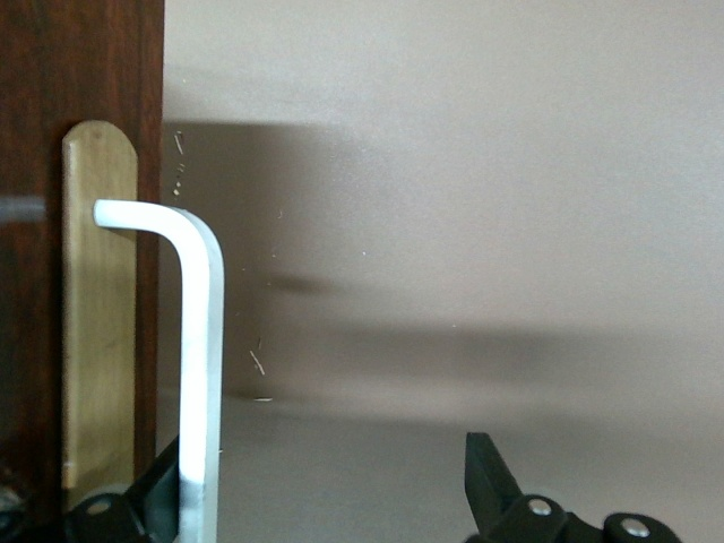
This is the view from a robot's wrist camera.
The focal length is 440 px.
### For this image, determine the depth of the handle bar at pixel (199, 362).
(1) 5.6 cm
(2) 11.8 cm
(2) 11.8 cm

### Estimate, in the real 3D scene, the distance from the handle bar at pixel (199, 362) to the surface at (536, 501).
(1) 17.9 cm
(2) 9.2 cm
(2) 9.2 cm

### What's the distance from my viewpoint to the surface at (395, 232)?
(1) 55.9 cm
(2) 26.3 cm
(2) 26.3 cm

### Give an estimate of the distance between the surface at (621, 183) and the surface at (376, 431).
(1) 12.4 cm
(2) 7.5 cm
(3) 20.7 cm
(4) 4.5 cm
(3) 20.7 cm

